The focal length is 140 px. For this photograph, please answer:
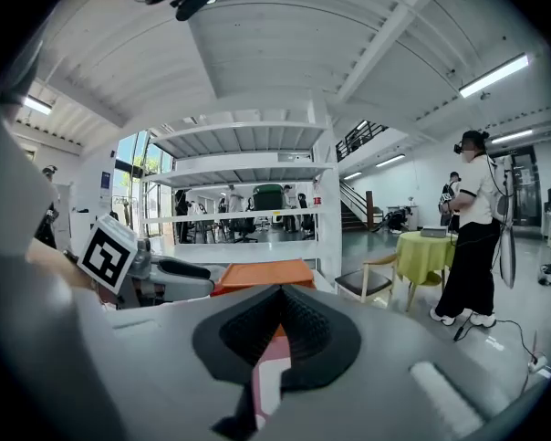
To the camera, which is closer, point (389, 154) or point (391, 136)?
point (391, 136)

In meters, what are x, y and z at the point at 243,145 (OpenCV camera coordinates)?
(-0.400, -0.904, 1.532)

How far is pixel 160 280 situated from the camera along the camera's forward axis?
140 millimetres

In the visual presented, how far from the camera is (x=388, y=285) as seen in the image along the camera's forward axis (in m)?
0.804

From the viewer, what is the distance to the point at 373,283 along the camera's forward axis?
2.822ft

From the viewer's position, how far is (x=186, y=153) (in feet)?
5.049

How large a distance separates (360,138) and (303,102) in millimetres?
3571

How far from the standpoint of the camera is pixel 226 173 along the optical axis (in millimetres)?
1318

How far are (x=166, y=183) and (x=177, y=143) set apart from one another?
17.92 inches

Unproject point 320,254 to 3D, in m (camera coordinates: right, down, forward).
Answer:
(0.430, 0.326, 1.260)

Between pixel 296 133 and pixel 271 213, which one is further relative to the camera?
pixel 296 133

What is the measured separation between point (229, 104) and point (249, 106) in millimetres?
296

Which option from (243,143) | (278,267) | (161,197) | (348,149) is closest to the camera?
(278,267)

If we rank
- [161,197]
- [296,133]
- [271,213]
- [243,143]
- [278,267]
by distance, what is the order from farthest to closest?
[161,197]
[243,143]
[296,133]
[271,213]
[278,267]

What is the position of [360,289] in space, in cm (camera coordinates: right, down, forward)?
(60.0, 49.8, 82.1)

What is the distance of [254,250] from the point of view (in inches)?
57.37

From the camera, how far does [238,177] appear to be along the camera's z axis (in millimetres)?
1482

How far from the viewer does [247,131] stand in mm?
1222

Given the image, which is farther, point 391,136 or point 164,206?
point 164,206

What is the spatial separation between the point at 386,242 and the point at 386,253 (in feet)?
2.514

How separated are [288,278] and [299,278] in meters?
0.028

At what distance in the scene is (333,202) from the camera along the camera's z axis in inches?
63.05

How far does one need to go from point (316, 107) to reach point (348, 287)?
219.7cm
